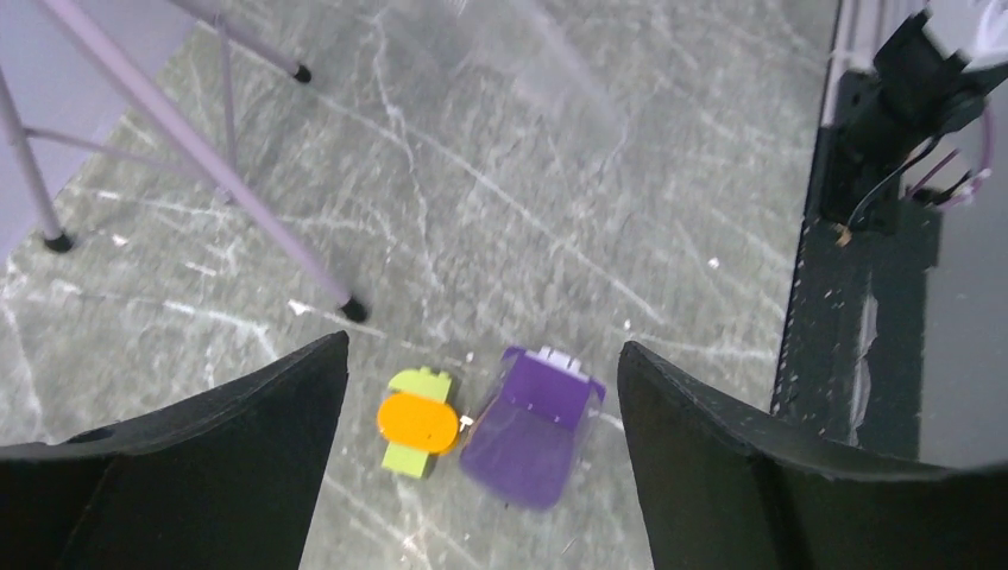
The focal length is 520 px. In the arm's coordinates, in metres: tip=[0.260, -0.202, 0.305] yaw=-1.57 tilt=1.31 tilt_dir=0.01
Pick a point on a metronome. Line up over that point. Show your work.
Metronome: pixel (531, 425)
Where the gripper would land: (494, 421)
Gap right in the image ≈ 0.019 m
Gap up in the image ≈ -0.005 m
Image right, in the arm's axes = (cos(yaw), sin(yaw)) = (cos(-1.57), sin(-1.57)) = (0.001, -1.000)
Image up, in the arm's axes = (-sin(yaw), cos(yaw)) = (1.000, 0.001)
Move = gap right × image right + gap up × image up = 0.019 × (0.001, -1.000) + (-0.005) × (1.000, 0.001) = (-0.005, -0.019) m
New position = tip + move = (0.260, -0.202) + (-0.005, -0.019) = (0.255, -0.221) m
Length of the move = √((-0.005)² + (-0.019)²) = 0.01965 m
Lined up to begin with (within 0.02 m)? 0.01965 < 0.02, so yes
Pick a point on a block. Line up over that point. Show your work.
Block: pixel (417, 422)
Where the gripper would land: (494, 421)
Gap right in the image ≈ -0.064 m
Gap up in the image ≈ 0.021 m
Image right, in the arm's axes = (cos(yaw), sin(yaw)) = (cos(-1.57), sin(-1.57)) = (0.001, -1.000)
Image up, in the arm's axes = (-sin(yaw), cos(yaw)) = (1.000, 0.001)
Move = gap right × image right + gap up × image up = -0.064 × (0.001, -1.000) + 0.021 × (1.000, 0.001) = (0.021, 0.064) m
New position = tip + move = (0.260, -0.202) + (0.021, 0.064) = (0.281, -0.138) m
Length of the move = √(0.021² + 0.064²) = 0.067 m
Lined up to begin with (within 0.02 m)? 0.067 ≥ 0.02, so no
